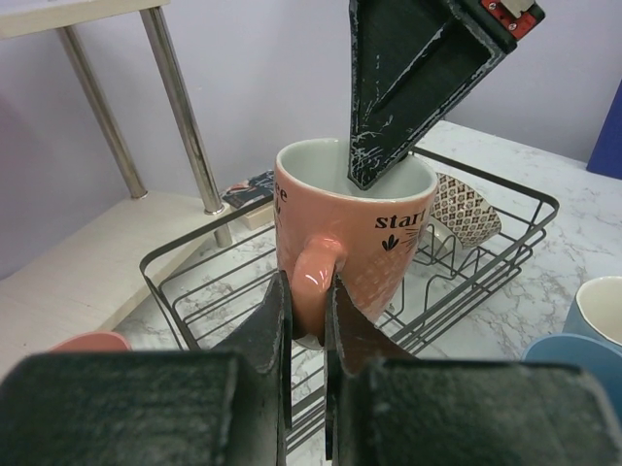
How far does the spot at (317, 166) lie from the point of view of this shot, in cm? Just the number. 18.5
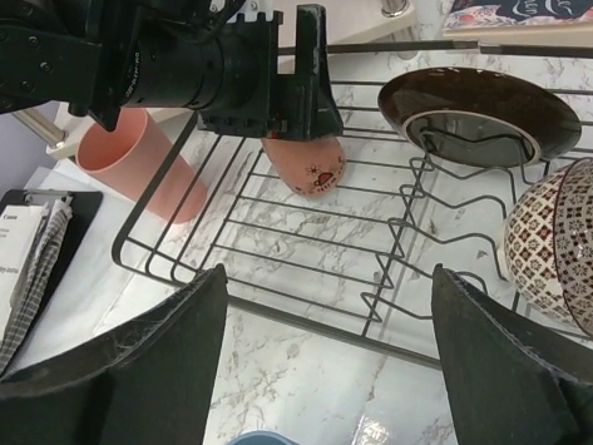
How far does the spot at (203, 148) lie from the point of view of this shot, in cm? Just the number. 63.7
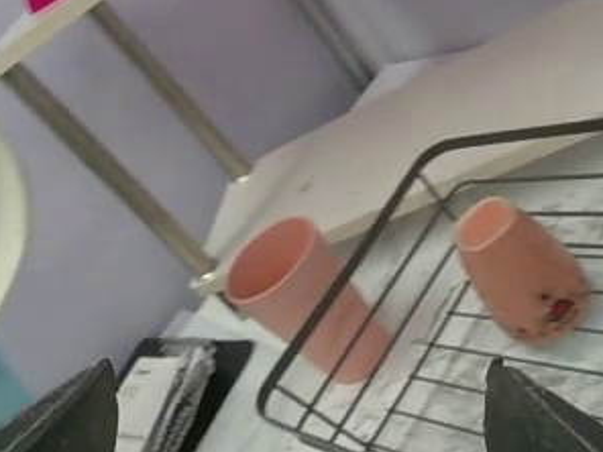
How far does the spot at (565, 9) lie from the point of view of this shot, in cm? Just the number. 73.4
